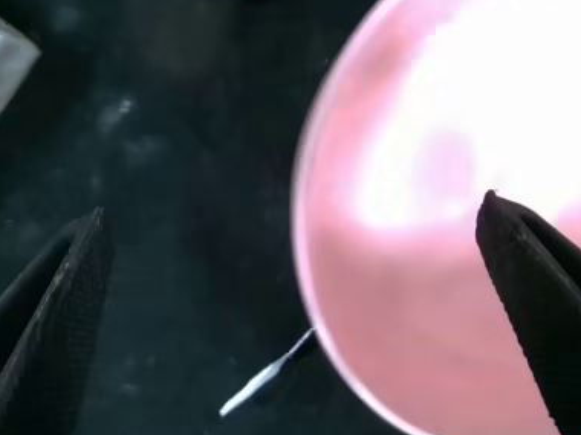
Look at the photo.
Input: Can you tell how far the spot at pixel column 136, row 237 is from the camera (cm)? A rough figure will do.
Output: 18 cm from the camera.
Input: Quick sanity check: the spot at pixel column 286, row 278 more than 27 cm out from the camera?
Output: no
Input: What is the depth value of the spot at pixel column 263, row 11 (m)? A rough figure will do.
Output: The spot at pixel column 263, row 11 sits about 0.17 m away.
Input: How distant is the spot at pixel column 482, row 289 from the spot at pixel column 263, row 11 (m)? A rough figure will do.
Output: About 0.13 m apart.
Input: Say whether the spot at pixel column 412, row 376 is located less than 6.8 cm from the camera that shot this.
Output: no
